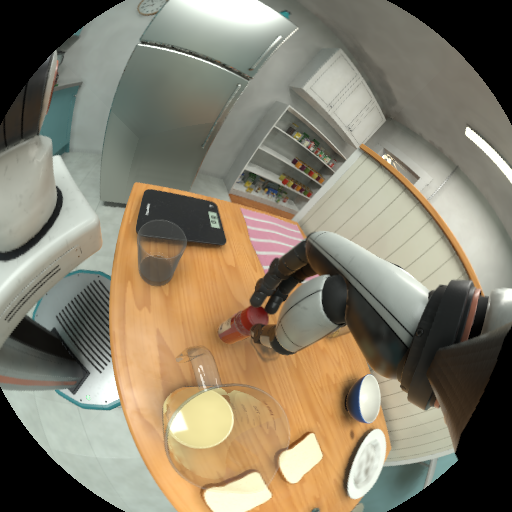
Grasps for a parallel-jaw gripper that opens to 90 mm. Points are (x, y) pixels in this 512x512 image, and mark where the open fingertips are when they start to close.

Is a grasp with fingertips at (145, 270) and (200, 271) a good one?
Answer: No

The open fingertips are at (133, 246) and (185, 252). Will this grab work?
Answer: Yes

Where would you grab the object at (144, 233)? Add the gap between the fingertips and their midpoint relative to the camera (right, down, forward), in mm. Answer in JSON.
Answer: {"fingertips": [[134, 243], [185, 255]], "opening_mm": 90, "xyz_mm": [-157, -10, 252]}

